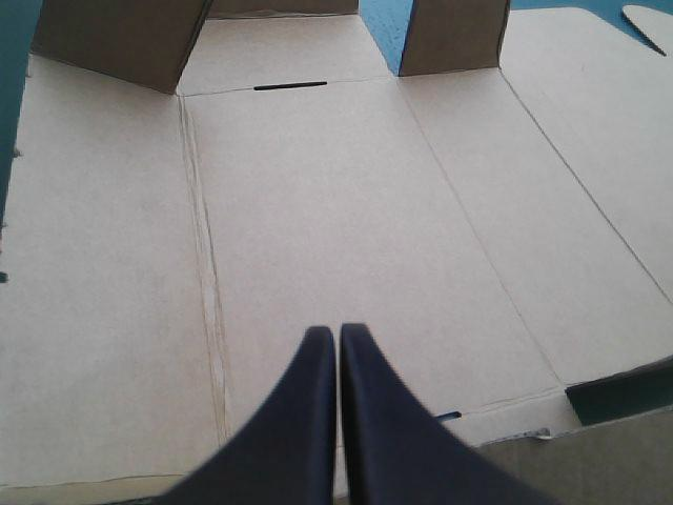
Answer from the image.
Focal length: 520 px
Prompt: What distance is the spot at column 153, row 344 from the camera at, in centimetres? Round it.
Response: 28

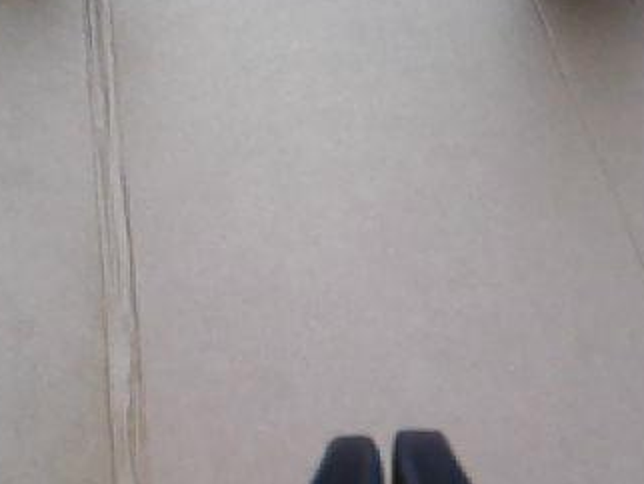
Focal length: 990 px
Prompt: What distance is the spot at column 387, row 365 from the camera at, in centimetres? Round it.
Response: 31

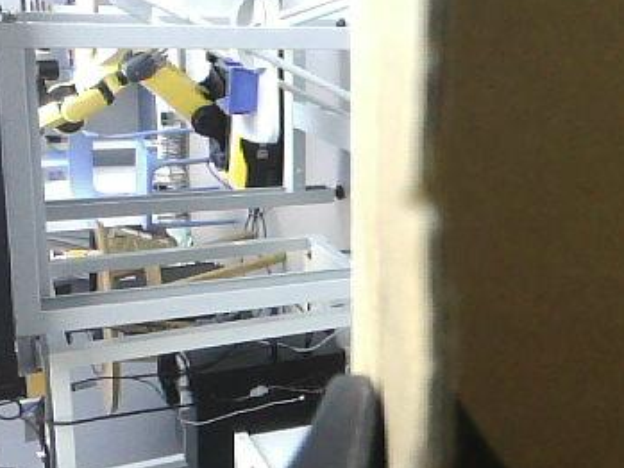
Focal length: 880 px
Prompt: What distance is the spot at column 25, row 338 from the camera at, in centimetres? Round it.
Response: 164

